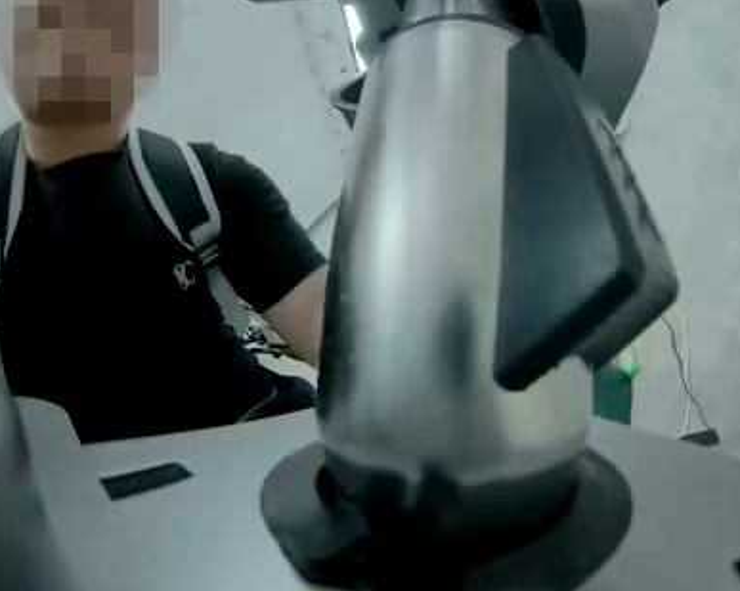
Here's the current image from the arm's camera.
lens-to-pixel (x=249, y=121) distance	7.5 feet
lens-to-pixel (x=285, y=75) distance	7.5 feet
pixel (x=278, y=35) distance to camera	6.6 feet
front-most of pixel (x=339, y=144), pixel (x=331, y=67)	Pixel (x=331, y=67)
direct distance pixel (x=339, y=144)–pixel (x=278, y=35)	4.4 feet
pixel (x=312, y=48) depth from viewpoint	7.5 feet
